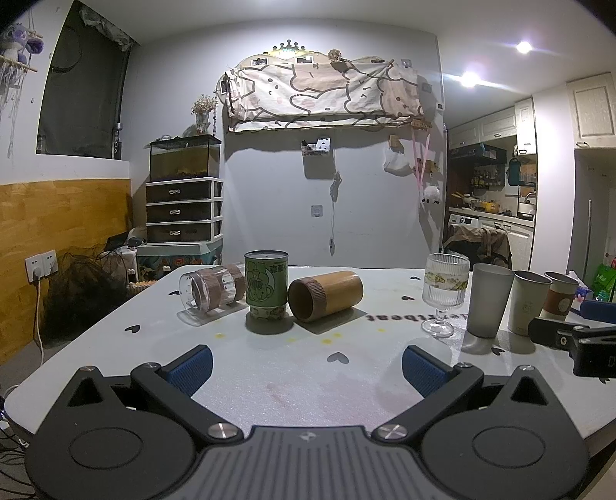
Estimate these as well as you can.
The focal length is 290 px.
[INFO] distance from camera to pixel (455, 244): 1.366 metres
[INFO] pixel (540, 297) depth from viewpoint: 0.370 metres
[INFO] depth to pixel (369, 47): 1.098 metres
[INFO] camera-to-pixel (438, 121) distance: 1.201 metres
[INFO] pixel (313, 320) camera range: 0.466 metres
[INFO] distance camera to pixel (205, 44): 1.087 metres
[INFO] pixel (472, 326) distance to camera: 0.418 metres
